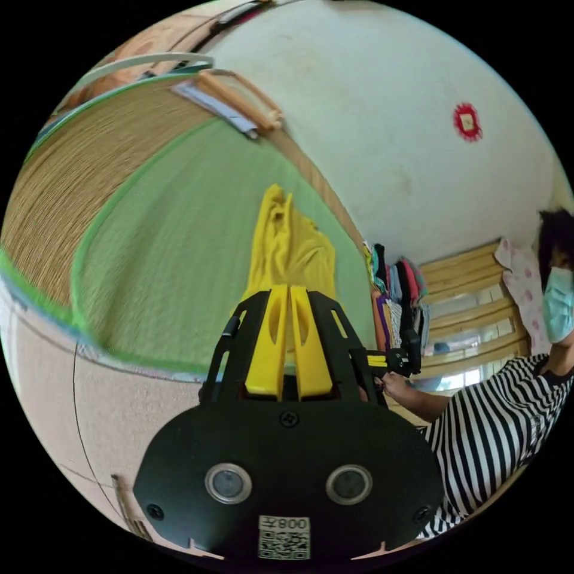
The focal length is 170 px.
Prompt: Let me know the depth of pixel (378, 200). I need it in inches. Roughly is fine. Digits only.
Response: 39

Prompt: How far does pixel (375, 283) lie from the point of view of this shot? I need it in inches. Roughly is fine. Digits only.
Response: 46

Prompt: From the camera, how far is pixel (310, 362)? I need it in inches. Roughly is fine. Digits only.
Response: 3

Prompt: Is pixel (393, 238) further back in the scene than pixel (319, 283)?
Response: yes

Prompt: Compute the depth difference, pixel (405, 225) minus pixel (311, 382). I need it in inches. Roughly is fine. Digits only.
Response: 42

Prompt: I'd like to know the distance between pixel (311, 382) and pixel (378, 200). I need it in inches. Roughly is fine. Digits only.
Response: 52

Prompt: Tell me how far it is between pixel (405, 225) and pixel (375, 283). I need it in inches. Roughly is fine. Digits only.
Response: 23

